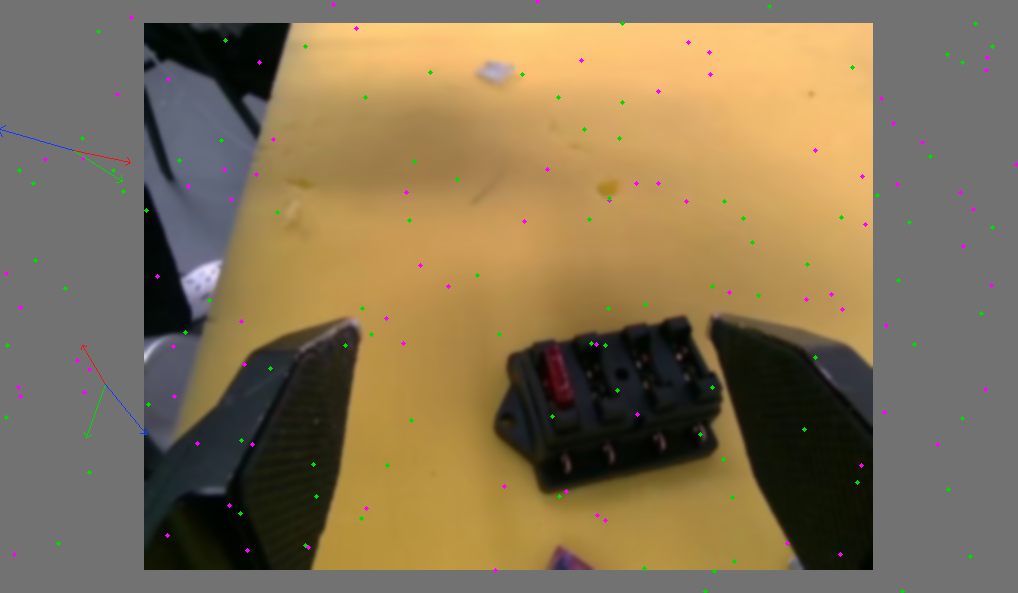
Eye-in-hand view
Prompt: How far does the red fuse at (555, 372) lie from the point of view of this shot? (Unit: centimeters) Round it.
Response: 16

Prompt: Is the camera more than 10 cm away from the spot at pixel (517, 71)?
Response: yes

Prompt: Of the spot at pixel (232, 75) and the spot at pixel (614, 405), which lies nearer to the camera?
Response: spot at pixel (614, 405)

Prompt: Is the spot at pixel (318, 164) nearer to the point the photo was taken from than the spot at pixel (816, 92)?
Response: yes

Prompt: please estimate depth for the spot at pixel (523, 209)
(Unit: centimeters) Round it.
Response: 24

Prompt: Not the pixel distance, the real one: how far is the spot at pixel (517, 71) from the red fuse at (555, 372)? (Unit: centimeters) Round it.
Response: 22

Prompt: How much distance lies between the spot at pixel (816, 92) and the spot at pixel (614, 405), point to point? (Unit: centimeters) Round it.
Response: 27

